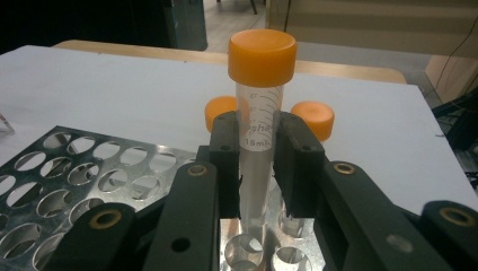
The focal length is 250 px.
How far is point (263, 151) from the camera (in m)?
0.095
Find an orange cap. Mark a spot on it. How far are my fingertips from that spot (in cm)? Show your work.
Where the fingertips would meet: at (258, 154), depth ≈ 11.2 cm
Orange cap: at (316, 113), depth ≈ 11.6 cm
Forward = object depth − fingertip depth = 11.6 − 11.2 = 0.4 cm
Right of the fingertips ≈ 2.8 cm
Down from the fingertips ≈ -1.9 cm
Distance = √(forward² + right² + down²) = √(0.4² + 2.8² + (-1.9)²) = 3.4 cm
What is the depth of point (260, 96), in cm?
7.8
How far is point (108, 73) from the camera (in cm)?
43.7
